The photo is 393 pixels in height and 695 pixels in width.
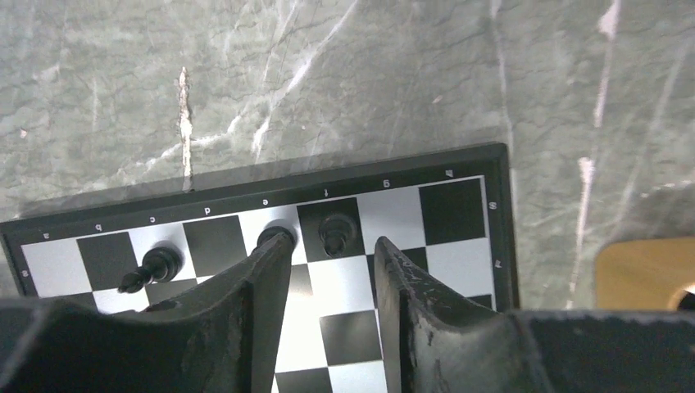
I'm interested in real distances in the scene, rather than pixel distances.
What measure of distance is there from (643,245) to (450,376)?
20.0 centimetres

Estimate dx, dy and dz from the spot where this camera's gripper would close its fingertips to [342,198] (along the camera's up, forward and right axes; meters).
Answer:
(0.018, 0.033, 0.004)

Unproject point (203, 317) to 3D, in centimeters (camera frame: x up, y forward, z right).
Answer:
(-2.2, 6.5, -2.6)

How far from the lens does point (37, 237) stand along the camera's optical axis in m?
0.197

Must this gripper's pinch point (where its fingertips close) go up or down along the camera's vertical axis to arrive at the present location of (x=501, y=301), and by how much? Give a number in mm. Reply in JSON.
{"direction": "down", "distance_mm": 38}

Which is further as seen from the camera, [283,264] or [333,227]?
[333,227]

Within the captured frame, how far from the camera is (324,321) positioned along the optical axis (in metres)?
0.196

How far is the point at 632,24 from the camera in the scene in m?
0.176

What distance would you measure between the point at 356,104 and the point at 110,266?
164mm

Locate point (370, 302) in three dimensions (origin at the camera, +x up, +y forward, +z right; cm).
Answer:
(-5.7, 19.3, 1.3)

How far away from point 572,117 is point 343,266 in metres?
0.145

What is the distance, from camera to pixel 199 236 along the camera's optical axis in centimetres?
19.1

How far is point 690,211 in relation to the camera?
191 mm

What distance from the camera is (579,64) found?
0.180 m

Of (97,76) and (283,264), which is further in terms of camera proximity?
(97,76)

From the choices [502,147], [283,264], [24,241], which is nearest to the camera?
[283,264]

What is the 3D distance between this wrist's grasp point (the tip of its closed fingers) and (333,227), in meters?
0.036

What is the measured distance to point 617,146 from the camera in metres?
0.187

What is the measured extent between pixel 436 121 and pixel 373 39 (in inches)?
2.13

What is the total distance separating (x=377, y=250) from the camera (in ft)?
0.421

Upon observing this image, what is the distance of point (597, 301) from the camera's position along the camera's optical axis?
200 millimetres

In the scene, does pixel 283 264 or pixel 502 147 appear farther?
pixel 502 147

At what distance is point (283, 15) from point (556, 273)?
0.207 m

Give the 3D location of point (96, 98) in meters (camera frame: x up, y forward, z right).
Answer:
(0.056, 0.197, -0.141)

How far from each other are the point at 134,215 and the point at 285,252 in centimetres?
11.4

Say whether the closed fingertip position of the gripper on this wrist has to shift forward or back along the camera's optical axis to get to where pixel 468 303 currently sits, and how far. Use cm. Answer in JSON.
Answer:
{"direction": "back", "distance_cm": 7.0}

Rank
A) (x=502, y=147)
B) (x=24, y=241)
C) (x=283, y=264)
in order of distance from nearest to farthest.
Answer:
(x=283, y=264) → (x=502, y=147) → (x=24, y=241)
